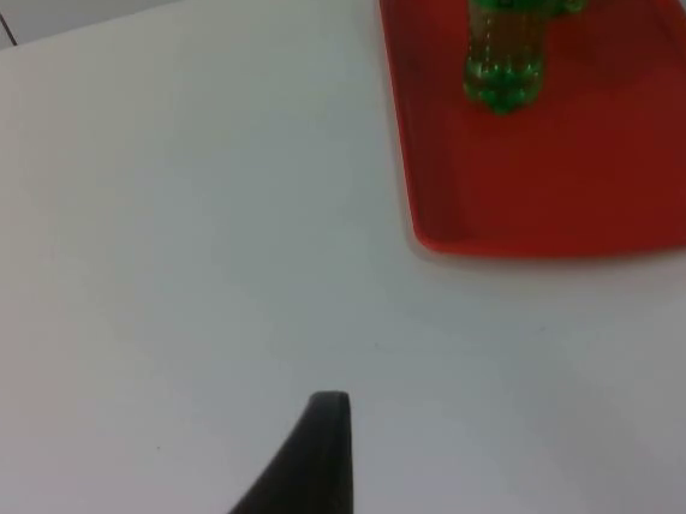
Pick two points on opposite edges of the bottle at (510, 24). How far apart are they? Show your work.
Physical size ≈ 5.4 cm
Edge pixels: (470, 23), (546, 26)
Size in pixels = sqrt((546 - 470)^2 + (26 - 23)^2) = 76 px
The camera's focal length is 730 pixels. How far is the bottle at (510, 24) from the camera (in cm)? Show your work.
Distance from the camera = focal length * physical size / size in pixels = 730 * 5.4 / 76 = 51.9 cm
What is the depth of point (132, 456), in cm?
42.0
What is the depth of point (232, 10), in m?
0.704
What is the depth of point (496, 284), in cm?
48.0
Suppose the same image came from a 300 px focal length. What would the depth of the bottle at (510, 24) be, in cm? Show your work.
Distance from the camera = focal length * physical size / size in pixels = 300 * 5.4 / 76 = 21.3 cm
